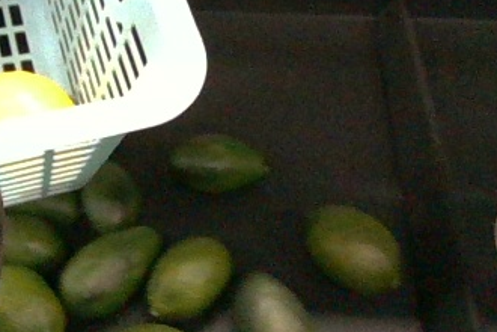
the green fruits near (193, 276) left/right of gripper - Left.
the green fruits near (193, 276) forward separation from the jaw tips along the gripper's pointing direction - 9.8 inches.
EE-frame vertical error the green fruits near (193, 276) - 11.6 inches down.
